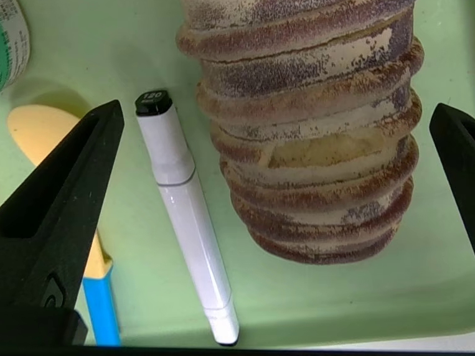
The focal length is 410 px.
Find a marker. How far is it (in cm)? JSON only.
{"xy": [188, 206], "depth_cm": 18.3}
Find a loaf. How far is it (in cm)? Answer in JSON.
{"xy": [300, 94], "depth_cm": 10.2}
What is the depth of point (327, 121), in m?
0.11
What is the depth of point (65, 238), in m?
0.09
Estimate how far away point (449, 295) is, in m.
0.20
